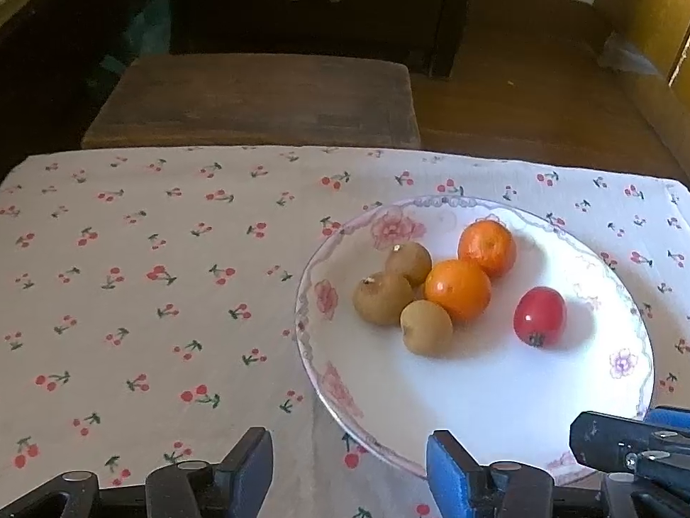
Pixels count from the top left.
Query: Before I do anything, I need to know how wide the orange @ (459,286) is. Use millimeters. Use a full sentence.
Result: To fit around the orange @ (459,286), the fingers should spread 35 millimeters.
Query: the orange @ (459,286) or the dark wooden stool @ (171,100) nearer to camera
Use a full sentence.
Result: Between the orange @ (459,286) and the dark wooden stool @ (171,100), the one closer to the camera is the orange.
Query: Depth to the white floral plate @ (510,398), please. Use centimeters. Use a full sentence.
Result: The depth of the white floral plate @ (510,398) is 25.9 centimeters.
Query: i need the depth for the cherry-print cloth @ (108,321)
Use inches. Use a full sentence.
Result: The camera sees the cherry-print cloth @ (108,321) at a depth of 10.8 inches.
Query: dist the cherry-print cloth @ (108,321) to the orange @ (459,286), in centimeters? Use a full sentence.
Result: Measured in 3D, the distance from the cherry-print cloth @ (108,321) to the orange @ (459,286) is 19.1 centimeters.
